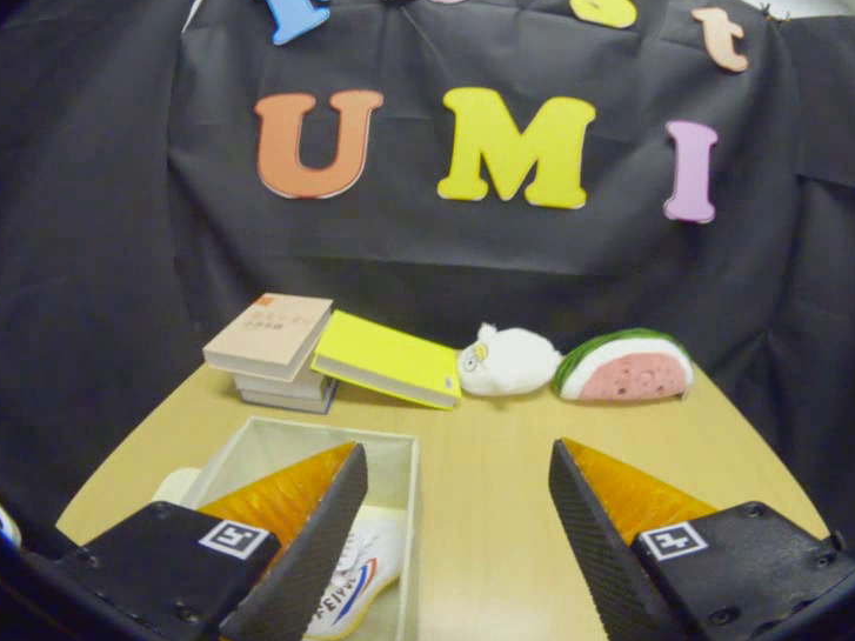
(1) In the frame, is the white plush toy to the right or to the left of the box @ column 272, row 441? Format: JSON
Solution: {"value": "right"}
(2) With respect to the picture, does the white plush toy head down or up to reach the shoe? Format: JSON
Solution: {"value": "down"}
(3) Toward which side of the frame must the shoe be moved to get to the white plush toy? Say left or right. Format: JSON
Solution: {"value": "right"}
(4) To put the yellow book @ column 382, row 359 at the shoe, which way in the frame must it move? Answer with up or down. Format: JSON
Solution: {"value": "down"}
(5) Is the white plush toy narrower than a width of 45 centimetres? Format: JSON
Solution: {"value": true}
(6) camera-relative depth of the box @ column 272, row 441 versus the yellow book: closer or farther? Format: JSON
Solution: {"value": "closer"}
